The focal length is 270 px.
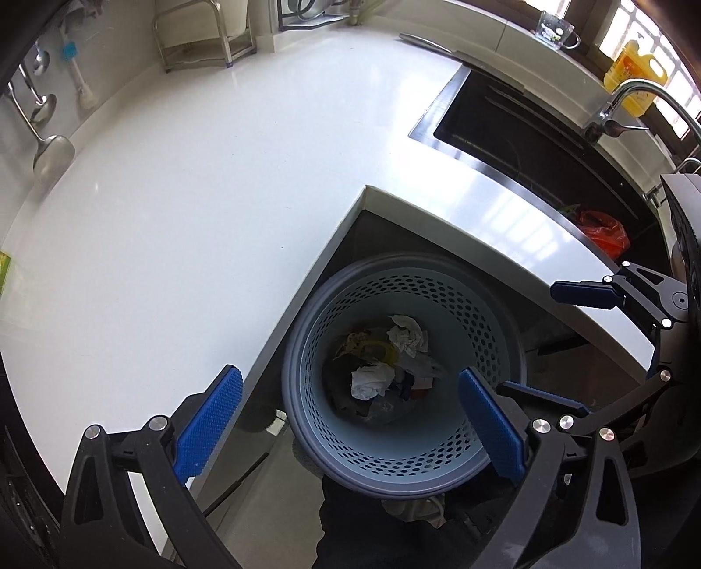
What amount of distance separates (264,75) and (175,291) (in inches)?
14.33

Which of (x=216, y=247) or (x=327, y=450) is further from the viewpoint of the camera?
(x=327, y=450)

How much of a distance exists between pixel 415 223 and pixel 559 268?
16.4 cm

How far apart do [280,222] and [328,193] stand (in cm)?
5.1

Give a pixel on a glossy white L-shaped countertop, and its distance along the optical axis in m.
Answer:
[184,228], 0.207 m

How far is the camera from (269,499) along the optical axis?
75.1 centimetres

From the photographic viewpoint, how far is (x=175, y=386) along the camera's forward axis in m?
0.163

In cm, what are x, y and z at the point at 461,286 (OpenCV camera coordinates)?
(13.2, -0.7, 30.2)

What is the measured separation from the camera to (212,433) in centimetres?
8.0

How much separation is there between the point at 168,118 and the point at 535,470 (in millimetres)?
497

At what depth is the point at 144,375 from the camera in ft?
0.533

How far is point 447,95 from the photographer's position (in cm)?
31.1

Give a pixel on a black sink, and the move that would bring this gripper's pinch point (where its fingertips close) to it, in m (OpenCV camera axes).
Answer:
(525, 131), offset (0.405, -0.408, 0.305)

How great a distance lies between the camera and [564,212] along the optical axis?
497mm

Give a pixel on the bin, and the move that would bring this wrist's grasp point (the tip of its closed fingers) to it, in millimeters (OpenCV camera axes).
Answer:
(306,324), offset (-42, -5, 123)

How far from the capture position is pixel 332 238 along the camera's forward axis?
0.215 meters

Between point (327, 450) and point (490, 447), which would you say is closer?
point (490, 447)

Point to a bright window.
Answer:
(631,26)

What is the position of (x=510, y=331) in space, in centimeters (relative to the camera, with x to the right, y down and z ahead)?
(18.5, 4.6, 27.0)

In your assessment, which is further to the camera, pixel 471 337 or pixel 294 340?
pixel 471 337

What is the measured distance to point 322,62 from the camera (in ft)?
1.074
